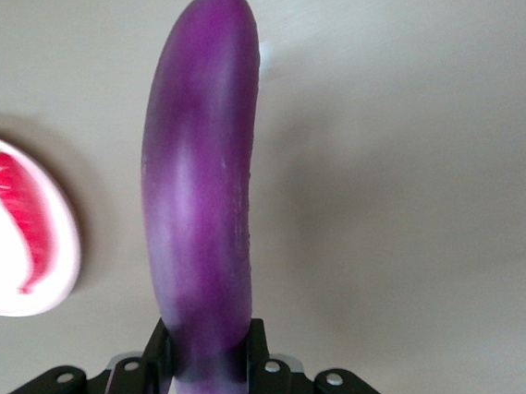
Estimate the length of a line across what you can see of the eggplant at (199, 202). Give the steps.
True size: about 3.2 cm
Edges: (143, 201), (248, 204)
Size in the image = sqrt((248 - 143)^2 + (204 - 201)^2) = 105 px
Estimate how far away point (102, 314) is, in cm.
39.6
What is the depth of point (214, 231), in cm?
10.5
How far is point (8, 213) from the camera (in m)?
0.324
